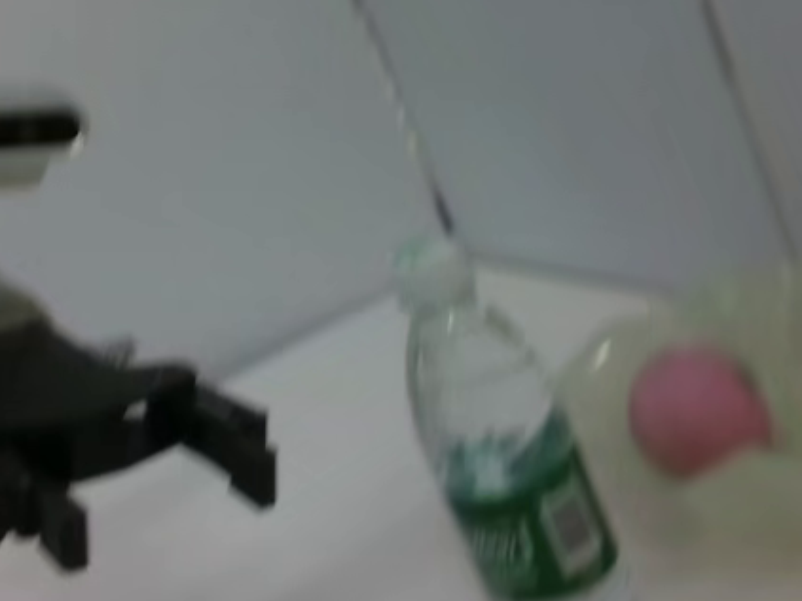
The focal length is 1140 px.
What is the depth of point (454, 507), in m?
0.459
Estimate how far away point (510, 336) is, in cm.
45.6
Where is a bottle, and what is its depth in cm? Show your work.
Pixel: (495, 474)
Opposite edges: (431, 466), (562, 411)
Size in the image = √((562 − 431)² + (466 − 411)²) = 142 px
Physical size ≈ 5.6 cm
Depth = focal length × physical size ÷ size in the image = 1140 × 5.6 ÷ 142 = 45.0 cm
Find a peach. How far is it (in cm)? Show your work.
Pixel: (698, 402)
Opposite edges: (634, 434), (751, 383)
Size in the image = √((751 − 634)² + (434 − 383)²) = 128 px
Physical size ≈ 5.7 cm
Depth = focal length × physical size ÷ size in the image = 1140 × 5.7 ÷ 128 = 50.8 cm
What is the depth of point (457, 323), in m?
0.449
